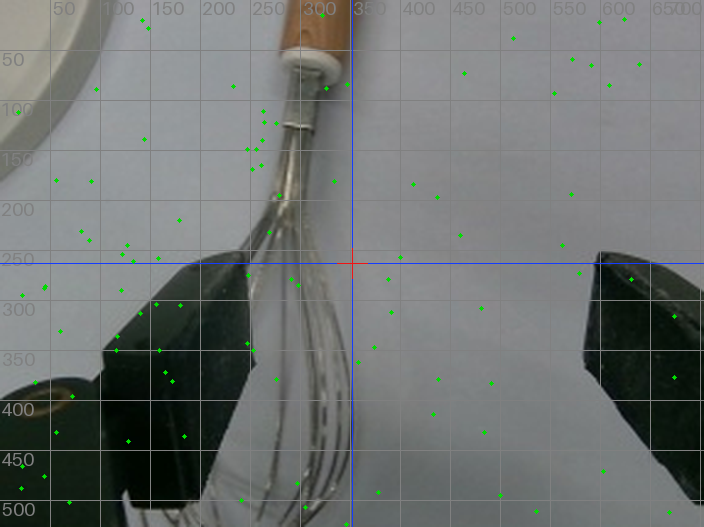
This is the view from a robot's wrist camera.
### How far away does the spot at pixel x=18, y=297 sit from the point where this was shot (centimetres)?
19.7

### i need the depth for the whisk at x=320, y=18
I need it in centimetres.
17.0

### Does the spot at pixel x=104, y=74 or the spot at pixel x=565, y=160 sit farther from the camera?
spot at pixel x=104, y=74

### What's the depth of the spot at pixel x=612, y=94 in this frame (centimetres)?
16.8

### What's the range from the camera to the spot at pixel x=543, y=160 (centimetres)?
16.9

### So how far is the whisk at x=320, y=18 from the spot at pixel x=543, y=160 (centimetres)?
8.4

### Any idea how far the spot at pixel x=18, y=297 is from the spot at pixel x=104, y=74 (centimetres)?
8.7

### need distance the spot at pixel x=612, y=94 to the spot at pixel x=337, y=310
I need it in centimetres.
11.4

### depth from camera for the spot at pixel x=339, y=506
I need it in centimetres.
16.3

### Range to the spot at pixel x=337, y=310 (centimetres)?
17.3

